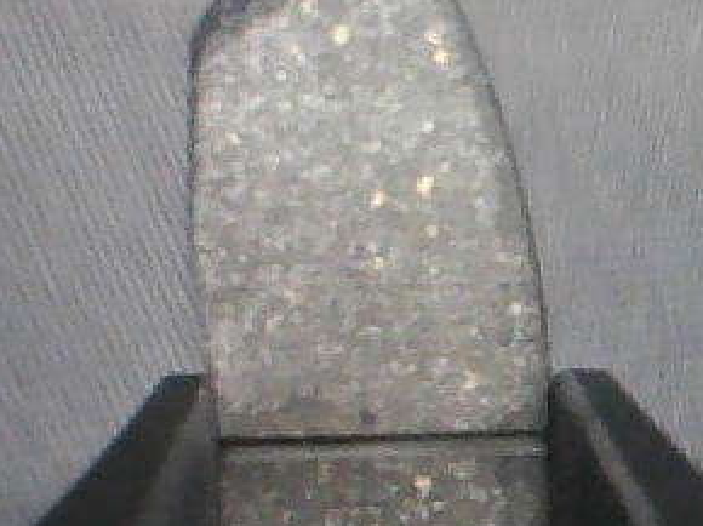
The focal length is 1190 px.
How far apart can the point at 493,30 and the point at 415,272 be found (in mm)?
96

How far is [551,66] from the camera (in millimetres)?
203

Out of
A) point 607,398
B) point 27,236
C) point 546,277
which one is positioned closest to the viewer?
point 607,398

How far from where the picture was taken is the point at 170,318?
181 mm

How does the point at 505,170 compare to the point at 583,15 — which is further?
the point at 583,15

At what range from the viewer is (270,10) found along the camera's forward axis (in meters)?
0.116

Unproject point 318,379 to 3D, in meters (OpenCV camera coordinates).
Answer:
(-0.003, 0.011, 0.115)

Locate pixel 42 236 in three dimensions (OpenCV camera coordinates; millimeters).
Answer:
(-45, -4, 178)

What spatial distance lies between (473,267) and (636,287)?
9.8 centimetres

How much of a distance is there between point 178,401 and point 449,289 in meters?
0.027

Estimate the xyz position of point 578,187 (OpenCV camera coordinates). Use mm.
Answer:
(39, -13, 203)

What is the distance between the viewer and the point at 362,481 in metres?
0.115

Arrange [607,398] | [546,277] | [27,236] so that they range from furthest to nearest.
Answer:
[546,277] → [27,236] → [607,398]

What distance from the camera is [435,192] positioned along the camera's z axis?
11.5 centimetres

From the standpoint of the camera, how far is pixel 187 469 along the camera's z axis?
102mm

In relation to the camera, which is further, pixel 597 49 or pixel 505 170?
pixel 597 49

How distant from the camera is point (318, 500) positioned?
0.115 m

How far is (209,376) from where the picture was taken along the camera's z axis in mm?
115

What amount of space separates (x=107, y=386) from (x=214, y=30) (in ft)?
0.257

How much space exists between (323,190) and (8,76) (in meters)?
0.081

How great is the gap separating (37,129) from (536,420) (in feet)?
0.319

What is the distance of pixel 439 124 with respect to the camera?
0.115m
